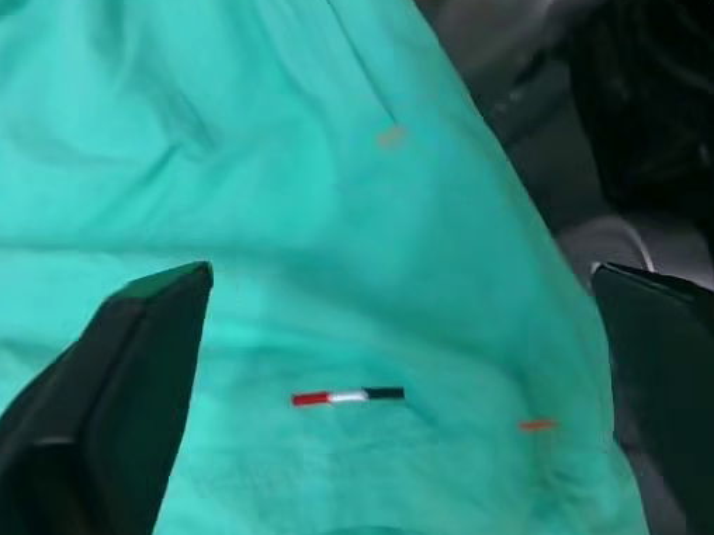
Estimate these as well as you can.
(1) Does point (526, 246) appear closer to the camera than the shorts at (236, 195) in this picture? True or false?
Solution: True
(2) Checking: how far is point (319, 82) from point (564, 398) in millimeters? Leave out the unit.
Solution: 144
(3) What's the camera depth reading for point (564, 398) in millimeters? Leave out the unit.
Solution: 170
